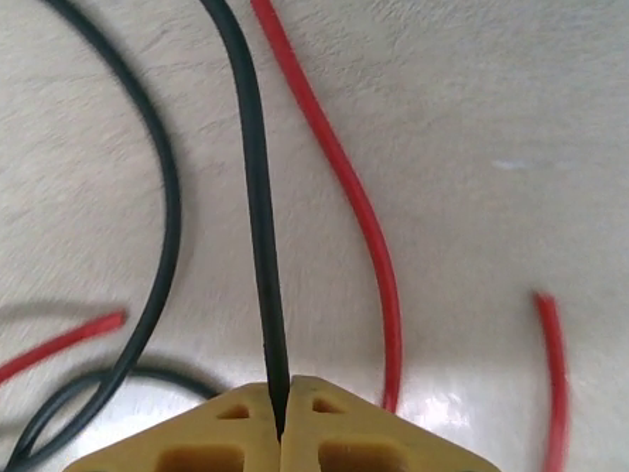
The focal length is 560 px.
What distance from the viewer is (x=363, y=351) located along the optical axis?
0.108 meters

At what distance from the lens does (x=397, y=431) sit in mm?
76

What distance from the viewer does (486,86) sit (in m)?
0.095

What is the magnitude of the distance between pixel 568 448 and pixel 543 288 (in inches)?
1.29

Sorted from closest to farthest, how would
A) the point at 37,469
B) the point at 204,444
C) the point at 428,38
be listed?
the point at 204,444 → the point at 428,38 → the point at 37,469

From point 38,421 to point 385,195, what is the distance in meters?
0.083

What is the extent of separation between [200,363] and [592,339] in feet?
0.242

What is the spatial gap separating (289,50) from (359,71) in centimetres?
1.3

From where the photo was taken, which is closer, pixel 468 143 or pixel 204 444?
pixel 204 444

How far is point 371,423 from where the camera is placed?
7.8 cm

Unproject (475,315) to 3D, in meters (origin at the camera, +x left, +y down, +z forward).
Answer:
(-0.030, 0.015, 0.105)

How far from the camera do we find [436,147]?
98mm

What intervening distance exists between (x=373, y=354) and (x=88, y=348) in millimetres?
57

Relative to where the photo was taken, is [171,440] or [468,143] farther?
[468,143]

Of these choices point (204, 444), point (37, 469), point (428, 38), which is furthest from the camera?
point (37, 469)

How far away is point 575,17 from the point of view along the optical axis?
0.300 ft

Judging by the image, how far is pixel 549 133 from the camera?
96mm

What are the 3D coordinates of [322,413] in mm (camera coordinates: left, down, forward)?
(-1, 25, 81)

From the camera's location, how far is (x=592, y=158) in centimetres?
9.7

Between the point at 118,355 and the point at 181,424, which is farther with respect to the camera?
the point at 118,355

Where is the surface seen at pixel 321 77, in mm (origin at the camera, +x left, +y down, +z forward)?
(-1, -28, 96)

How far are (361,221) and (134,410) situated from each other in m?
0.061

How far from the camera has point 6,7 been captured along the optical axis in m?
0.095
